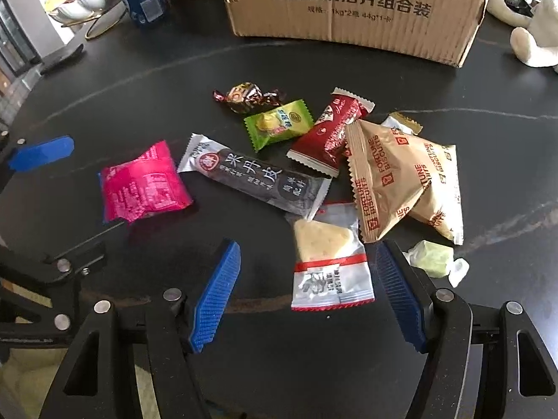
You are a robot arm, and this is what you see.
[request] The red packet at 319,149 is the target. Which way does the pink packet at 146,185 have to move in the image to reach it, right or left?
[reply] right
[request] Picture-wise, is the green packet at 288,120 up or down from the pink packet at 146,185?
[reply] up
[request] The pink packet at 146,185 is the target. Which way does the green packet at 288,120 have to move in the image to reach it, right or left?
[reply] left
